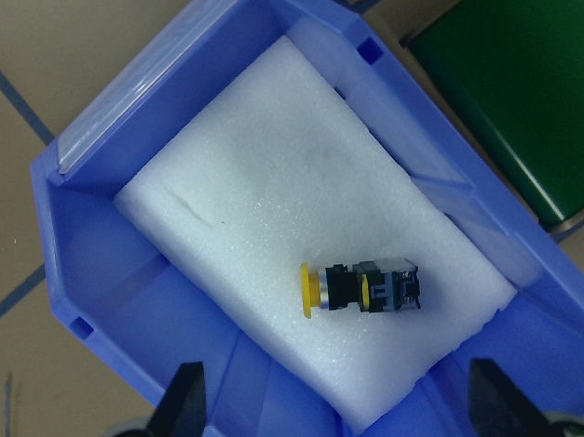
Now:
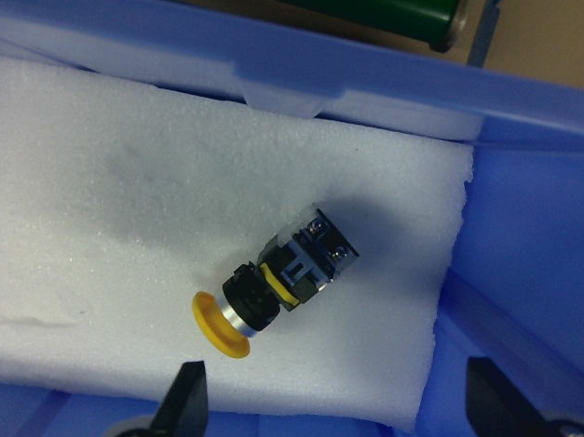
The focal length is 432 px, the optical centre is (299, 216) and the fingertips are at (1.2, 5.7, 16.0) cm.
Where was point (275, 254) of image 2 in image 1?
[375, 274]
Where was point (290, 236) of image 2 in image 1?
[390, 270]
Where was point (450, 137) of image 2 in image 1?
[509, 276]
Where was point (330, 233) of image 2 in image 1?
[412, 284]
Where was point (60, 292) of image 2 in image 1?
[219, 201]
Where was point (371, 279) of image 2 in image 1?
[404, 326]
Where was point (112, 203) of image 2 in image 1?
[291, 174]
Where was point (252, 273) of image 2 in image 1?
[354, 276]
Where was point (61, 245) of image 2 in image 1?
[243, 176]
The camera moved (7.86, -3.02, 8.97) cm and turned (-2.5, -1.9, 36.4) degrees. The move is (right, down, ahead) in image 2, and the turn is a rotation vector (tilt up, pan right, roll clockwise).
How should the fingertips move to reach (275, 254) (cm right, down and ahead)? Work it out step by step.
In image 1: (375, 274)
Lens distortion: small
Without the rotation = (375, 274) rotated by (2.5, 1.9, -36.4) degrees = (403, 196)
Parallax in x = 403 - 275 = 128 px
Pixels from centre = 403 - 299 = 104 px
Depth = (focal length · move right - pixels from centre · move ahead) / parallax = (432 · 7.86 - 104 · 8.97) / 128 = (3395.52 - 932.88) / 128 = 2462.64 / 128 = 19.2 cm
Right of the camera = (x - centre x) · depth / focal length = (275 - 299) · 19.2 / 432 = -1.1 cm
Down from the camera = (y - centre y) · depth / focal length = (254 - 216) · 19.2 / 432 = 1.7 cm
From the fingertips = (right, down, depth) - fingertips = (-1.1, 1.7, 19.2) - (1.2, 5.7, 16.0) = (-2.3, -4.0, 3.2) cm
If I closed now, would that point be between the fingertips? no
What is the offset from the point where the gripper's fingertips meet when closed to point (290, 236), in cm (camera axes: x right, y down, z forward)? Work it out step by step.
In image 1: (390, 270)
Lens distortion: small
Without the rotation = (390, 270) rotated by (2.5, 1.9, -36.4) degrees = (413, 183)
Parallax in x = 413 - 290 = 123 px
Pixels from centre = 413 - 299 = 114 px
Depth = (focal length · move right - pixels from centre · move ahead) / parallax = (432 · 7.86 - 114 · 8.97) / 123 = (3395.52 - 1022.58) / 123 = 2372.94 / 123 = 19.3 cm
Right of the camera = (x - centre x) · depth / focal length = (290 - 299) · 19.3 / 432 = -0.4 cm
Down from the camera = (y - centre y) · depth / focal length = (236 - 216) · 19.3 / 432 = 0.9 cm
From the fingertips = (right, down, depth) - fingertips = (-0.4, 0.9, 19.3) - (1.2, 5.7, 16.0) = (-1.6, -4.8, 3.3) cm
If I closed now, would that point be between the fingertips? no
